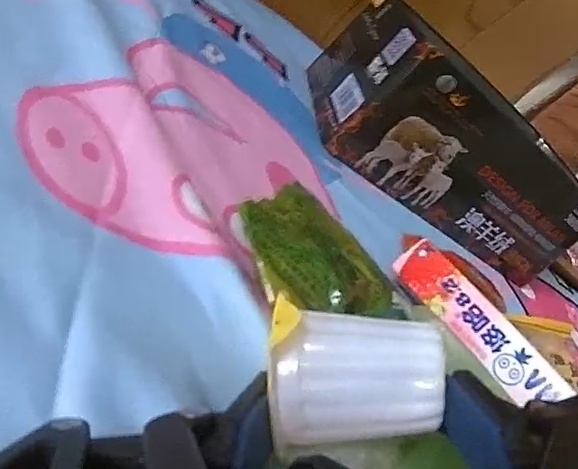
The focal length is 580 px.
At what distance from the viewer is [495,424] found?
0.113 meters

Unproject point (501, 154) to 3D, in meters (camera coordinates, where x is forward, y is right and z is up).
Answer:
(0.326, 0.124, 0.048)

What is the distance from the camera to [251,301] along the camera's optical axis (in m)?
0.182

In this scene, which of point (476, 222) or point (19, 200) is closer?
point (19, 200)

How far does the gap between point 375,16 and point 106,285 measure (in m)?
0.271

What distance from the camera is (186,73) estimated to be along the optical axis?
0.264 m

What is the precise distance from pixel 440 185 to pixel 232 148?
0.143 metres

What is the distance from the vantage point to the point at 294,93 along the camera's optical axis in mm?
343

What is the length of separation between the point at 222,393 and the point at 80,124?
102 millimetres

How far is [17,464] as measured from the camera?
85 mm

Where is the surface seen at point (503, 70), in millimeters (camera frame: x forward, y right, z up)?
(532, 206, 164)

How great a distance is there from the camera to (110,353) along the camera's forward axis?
14.0 centimetres

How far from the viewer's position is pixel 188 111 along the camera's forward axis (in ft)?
0.793

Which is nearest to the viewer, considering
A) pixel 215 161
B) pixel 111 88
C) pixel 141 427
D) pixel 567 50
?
pixel 141 427

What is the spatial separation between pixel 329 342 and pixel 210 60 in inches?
7.83

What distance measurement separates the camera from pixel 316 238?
8.75 inches

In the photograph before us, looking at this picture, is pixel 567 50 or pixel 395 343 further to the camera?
pixel 567 50
